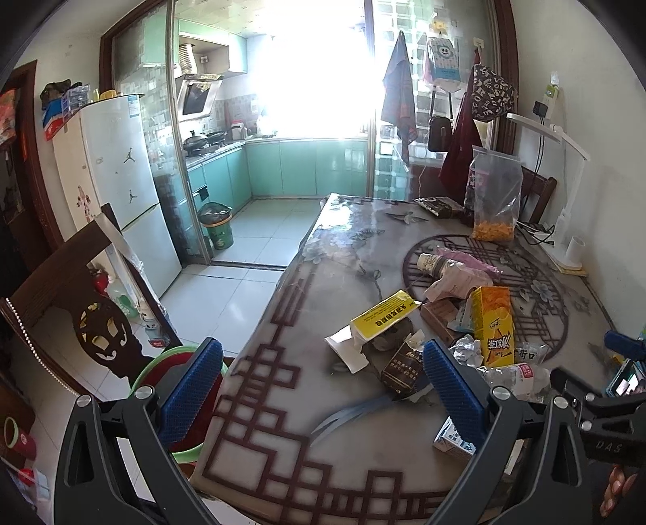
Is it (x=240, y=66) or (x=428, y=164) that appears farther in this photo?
(x=240, y=66)

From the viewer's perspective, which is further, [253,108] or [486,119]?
[253,108]

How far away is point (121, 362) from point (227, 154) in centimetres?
231.9

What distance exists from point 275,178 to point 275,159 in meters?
0.237

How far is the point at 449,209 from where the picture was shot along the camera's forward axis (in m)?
0.690

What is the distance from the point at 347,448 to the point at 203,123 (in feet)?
10.682

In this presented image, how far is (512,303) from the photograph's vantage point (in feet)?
1.320

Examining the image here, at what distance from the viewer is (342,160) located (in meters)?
2.518

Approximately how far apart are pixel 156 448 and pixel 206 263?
6.659ft

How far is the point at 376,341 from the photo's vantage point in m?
0.366

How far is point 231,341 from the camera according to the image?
1.269 metres

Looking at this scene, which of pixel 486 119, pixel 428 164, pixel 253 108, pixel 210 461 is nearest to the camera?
pixel 210 461

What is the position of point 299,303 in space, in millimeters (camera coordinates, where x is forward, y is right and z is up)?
(439, -43, -55)

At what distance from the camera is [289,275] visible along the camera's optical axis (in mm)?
503

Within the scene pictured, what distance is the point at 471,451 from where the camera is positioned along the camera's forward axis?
0.182 metres

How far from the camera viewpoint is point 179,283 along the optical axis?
1673 millimetres

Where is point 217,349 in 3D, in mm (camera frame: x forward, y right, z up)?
(104, -50, -36)
